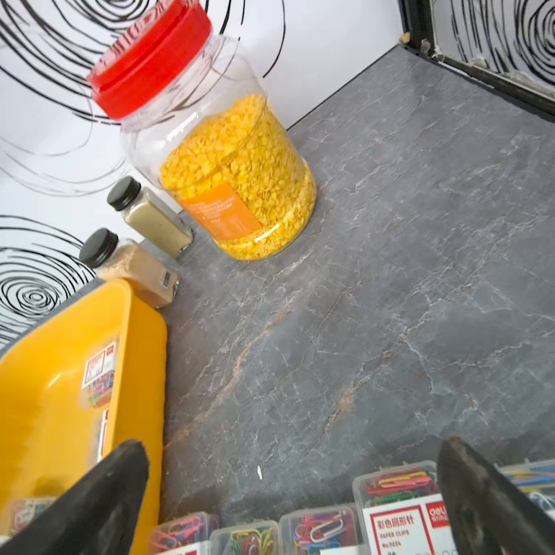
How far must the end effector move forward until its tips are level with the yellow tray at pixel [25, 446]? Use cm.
18.5 cm along the approach axis.
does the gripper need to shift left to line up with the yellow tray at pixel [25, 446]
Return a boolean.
True
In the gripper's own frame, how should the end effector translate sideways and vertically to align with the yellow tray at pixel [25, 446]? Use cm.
Move 32.3 cm left and 24.9 cm down.
